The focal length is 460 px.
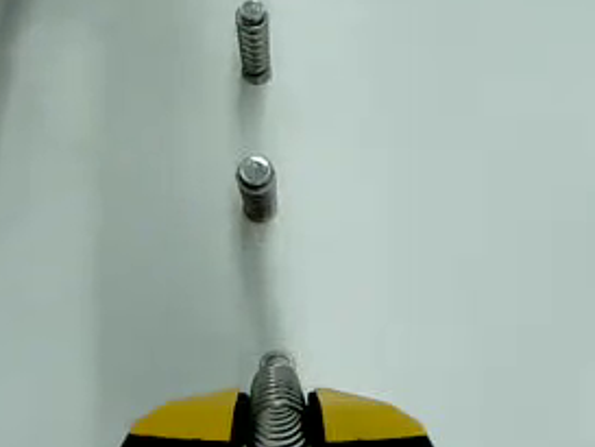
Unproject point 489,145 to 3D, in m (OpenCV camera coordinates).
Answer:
(0.112, -0.044, 0.249)

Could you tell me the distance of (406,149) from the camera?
0.807ft

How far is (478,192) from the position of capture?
24.2 cm

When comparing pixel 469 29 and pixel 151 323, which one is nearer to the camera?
pixel 151 323

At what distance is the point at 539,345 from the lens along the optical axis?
225 millimetres

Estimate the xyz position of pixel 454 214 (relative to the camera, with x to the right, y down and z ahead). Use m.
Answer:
(0.085, -0.004, 0.239)

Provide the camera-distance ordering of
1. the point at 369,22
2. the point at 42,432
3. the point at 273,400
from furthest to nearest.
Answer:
1. the point at 369,22
2. the point at 42,432
3. the point at 273,400

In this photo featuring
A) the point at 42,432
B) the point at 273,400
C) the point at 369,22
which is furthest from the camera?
the point at 369,22

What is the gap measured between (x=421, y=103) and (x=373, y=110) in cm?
3.0

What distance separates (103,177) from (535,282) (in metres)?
0.246

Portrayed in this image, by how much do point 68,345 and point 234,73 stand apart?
177 millimetres

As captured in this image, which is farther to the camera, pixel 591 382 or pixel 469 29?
pixel 469 29

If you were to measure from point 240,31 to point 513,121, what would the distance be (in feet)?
0.555

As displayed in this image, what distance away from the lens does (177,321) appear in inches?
8.69

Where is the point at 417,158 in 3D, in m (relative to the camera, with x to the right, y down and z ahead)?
(0.066, -0.035, 0.245)

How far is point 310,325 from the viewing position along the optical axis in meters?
0.224

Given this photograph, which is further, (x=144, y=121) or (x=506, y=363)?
(x=144, y=121)

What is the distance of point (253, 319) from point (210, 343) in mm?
25

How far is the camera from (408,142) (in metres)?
0.247

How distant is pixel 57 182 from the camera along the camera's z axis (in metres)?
0.233

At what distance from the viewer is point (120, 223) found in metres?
0.230

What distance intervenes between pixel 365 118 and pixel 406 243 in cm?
7.2

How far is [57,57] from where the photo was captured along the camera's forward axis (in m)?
0.250
